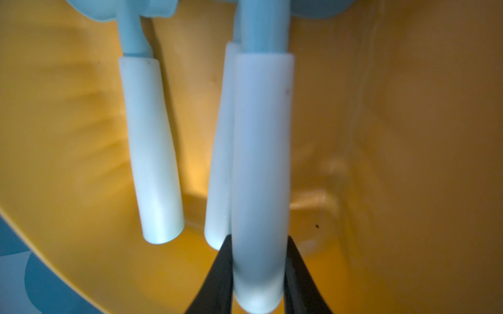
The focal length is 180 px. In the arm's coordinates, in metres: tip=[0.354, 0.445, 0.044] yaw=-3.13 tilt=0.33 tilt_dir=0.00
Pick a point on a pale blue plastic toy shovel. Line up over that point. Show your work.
Pale blue plastic toy shovel: at (154, 168)
Where the gripper would land: (252, 250)
Error right in the image ≈ -0.056 m
Error up in the image ≈ 0.038 m
Image right, in the arm's axes = (cos(yaw), sin(yaw)) = (cos(-3.13), sin(-3.13)) = (-1.000, -0.012)
Image up, in the arm's axes = (-sin(yaw), cos(yaw)) = (0.012, -1.000)
Move = error right × image right + error up × image up = -0.056 × (-1.000, -0.012) + 0.038 × (0.012, -1.000) = (0.056, -0.037) m
New position = tip + move = (0.354, 0.445) + (0.056, -0.037) = (0.410, 0.408) m
Distance to move = √(0.056² + (-0.037)²) = 0.067 m
Lined up to begin with (within 0.02 m)? 0.067 ≥ 0.02, so no
